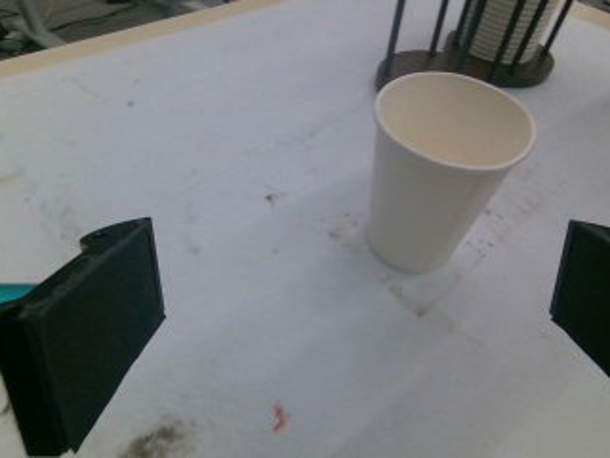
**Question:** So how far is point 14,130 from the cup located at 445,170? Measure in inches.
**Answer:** ~12.1 inches

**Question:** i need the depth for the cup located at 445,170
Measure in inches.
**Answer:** ~6.6 inches

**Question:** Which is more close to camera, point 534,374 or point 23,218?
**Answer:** point 534,374

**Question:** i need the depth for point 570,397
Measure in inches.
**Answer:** ~7.8 inches

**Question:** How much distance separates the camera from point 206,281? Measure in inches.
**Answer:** ~9.1 inches

